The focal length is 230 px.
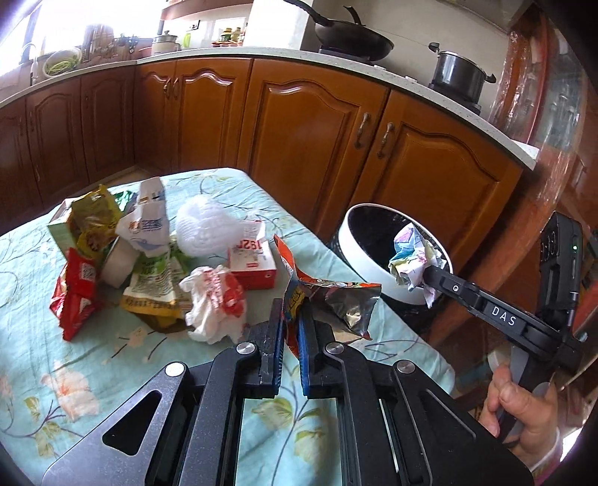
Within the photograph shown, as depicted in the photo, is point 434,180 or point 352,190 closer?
point 434,180

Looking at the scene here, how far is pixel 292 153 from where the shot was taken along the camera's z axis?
70.5 centimetres

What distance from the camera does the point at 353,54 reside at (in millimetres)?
589

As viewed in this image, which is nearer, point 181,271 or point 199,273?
point 199,273

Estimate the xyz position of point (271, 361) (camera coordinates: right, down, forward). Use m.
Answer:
(-0.006, 0.040, 0.072)

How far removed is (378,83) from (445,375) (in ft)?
2.094

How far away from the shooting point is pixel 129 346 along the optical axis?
0.508 feet

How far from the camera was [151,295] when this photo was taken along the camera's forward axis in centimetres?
17.1

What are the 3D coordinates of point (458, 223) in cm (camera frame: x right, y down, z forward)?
(50.3, -6.6, 54.2)

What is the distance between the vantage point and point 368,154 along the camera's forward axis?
590mm

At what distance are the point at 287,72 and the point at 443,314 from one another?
3.247ft

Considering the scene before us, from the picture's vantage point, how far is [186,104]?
0.796 meters

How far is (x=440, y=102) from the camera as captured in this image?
0.388 metres

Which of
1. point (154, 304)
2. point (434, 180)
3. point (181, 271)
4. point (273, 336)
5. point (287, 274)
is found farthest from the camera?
point (434, 180)

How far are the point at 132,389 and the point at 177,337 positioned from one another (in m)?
0.067

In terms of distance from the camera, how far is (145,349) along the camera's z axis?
0.520 ft

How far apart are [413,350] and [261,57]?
83.2cm
